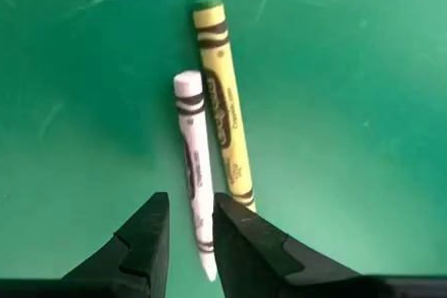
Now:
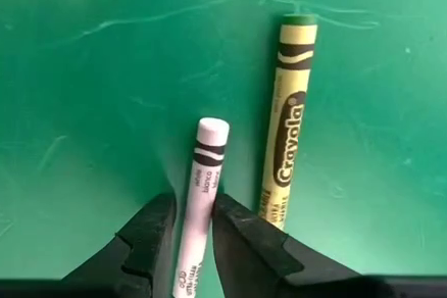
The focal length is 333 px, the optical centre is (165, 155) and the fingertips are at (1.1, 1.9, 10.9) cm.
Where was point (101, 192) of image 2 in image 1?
[96, 157]
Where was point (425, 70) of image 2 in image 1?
[379, 42]
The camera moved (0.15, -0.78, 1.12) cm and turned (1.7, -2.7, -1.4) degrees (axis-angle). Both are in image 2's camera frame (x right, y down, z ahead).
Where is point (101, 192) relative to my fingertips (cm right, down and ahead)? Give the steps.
In image 1: (96, 157)
Lens distortion: small
Corrected for the turn = (96, 157) rotated by (-1.7, 2.7, 1.4) degrees = (112, 165)
Disparity in y = 165 − 192 = -27 px
Pixels from centre = 165 − 155 = 10 px
Depth = (focal length × move down − pixels from centre × move ahead) ÷ disparity = (333 × (-0.78) − 10 × 1.12) ÷ (-27) = (-259.74 − 11.2) ÷ (-27) = -270.94 ÷ (-27) = 10.0 cm
Right of the camera = (x − centre x) × depth ÷ focal length = (101 − 165) × 10.0 ÷ 333 = -1.9 cm
Down from the camera = (y − centre y) × depth ÷ focal length = (192 − 155) × 10.0 ÷ 333 = 1.1 cm
From the fingertips = (right, down, depth) − fingertips = (-1.9, 1.1, 10.0) − (1.1, 1.9, 10.9) = (-3.0, -0.8, -0.9) cm
Would the fingertips close on that exact spot? maybe
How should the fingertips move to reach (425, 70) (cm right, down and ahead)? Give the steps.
In image 1: (379, 42)
Lens distortion: small
Corrected for the turn = (379, 42) rotated by (-1.7, 2.7, 1.4) degrees = (402, 55)
Disparity in x = 402 − 425 = -23 px
Pixels from centre = 402 − 165 = 237 px
Depth = (focal length × move right − pixels from centre × move ahead) ÷ disparity = (333 × 0.15 − 237 × 1.12) ÷ (-23) = (49.95 − 265.44) ÷ (-23) = -215.49 ÷ (-23) = 9.4 cm
Right of the camera = (x − centre x) × depth ÷ focal length = (425 − 165) × 9.4 ÷ 333 = 7.3 cm
Down from the camera = (y − centre y) × depth ÷ focal length = (70 − 155) × 9.4 ÷ 333 = -2.4 cm
From the fingertips = (right, down, depth) − fingertips = (7.3, -2.4, 9.4) − (1.1, 1.9, 10.9) = (6.2, -4.3, -1.5) cm
Would the fingertips close on that exact spot? no
